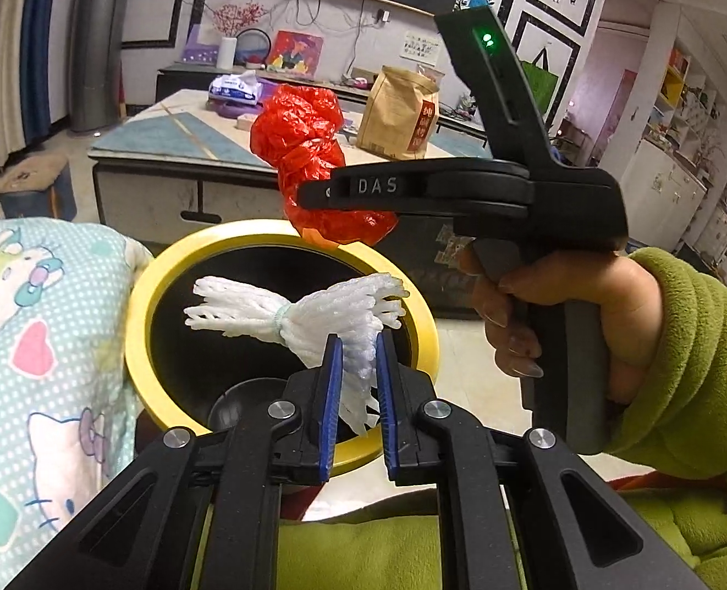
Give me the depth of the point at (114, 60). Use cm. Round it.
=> 129
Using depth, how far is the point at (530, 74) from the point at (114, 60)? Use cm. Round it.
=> 280
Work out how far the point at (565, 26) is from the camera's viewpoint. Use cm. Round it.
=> 153
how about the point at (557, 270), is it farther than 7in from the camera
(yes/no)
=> No
